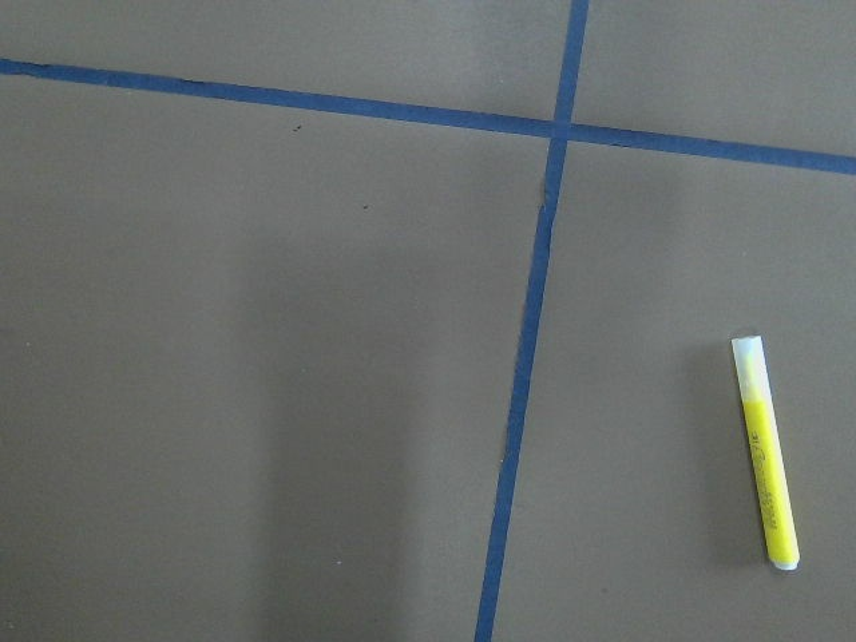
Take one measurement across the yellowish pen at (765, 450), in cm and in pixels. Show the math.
Real size ~ 13.4 cm
Opposite edges: (746, 337), (786, 569)
Size in the image = sqrt((786 - 746)**2 + (569 - 337)**2) = 235 px
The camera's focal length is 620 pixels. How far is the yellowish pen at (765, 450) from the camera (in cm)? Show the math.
Distance = focal length * real size / size in the image = 620 * 13.4 / 235 = 35.4 cm
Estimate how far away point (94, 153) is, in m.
0.393
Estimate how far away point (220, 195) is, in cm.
38.6
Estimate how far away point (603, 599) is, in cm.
36.7
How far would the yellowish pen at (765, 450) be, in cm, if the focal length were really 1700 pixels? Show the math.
Distance = focal length * real size / size in the image = 1700 * 13.4 / 235 = 96.9 cm
